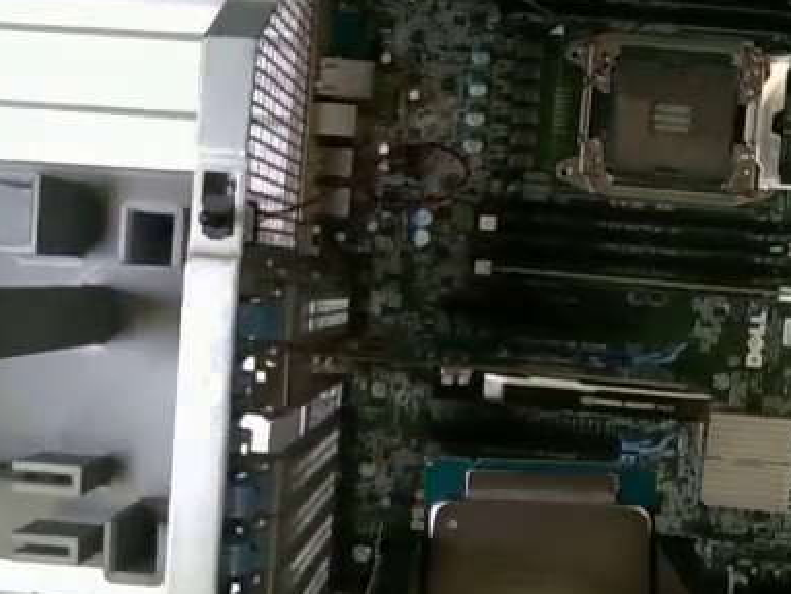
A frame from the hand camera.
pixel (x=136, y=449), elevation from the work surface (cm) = 0.0
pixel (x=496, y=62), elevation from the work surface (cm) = 2.1
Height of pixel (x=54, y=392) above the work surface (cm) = 0.0
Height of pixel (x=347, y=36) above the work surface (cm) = 3.0
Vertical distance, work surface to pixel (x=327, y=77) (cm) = 5.1
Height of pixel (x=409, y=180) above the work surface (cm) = 2.2
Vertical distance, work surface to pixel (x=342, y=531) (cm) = 1.7
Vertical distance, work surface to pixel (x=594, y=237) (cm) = 2.1
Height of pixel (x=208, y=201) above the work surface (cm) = 16.8
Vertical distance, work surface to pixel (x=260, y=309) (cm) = 13.3
